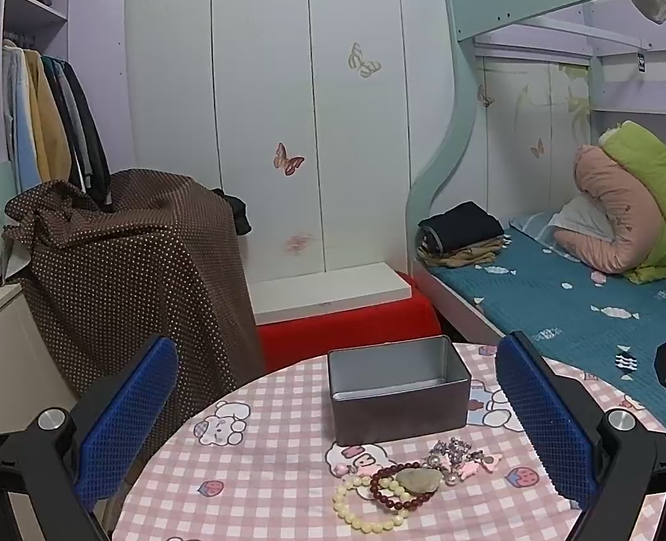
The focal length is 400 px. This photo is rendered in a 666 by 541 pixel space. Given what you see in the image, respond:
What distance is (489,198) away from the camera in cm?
181.2

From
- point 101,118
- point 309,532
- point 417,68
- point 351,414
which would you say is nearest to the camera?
point 309,532

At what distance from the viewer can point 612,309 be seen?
3.484 feet

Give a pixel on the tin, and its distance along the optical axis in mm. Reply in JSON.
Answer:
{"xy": [395, 400], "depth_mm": 384}

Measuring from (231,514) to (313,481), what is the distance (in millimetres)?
89

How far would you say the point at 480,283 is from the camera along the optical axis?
1.37m

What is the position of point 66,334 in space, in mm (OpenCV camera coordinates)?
(-704, 189, 883)

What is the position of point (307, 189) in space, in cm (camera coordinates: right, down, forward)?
(-10.6, -33.8, 164.6)

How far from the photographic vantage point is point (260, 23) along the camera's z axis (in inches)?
53.99

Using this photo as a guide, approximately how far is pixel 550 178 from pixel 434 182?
710mm

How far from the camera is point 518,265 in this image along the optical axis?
4.902 feet

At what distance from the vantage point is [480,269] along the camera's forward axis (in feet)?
4.93

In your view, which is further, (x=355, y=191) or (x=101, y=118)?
(x=355, y=191)

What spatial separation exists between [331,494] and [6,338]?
806mm

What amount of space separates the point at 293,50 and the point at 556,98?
1362mm

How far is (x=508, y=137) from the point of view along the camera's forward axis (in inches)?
67.93

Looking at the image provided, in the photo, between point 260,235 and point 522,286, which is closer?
point 522,286

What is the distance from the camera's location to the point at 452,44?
1.53 metres
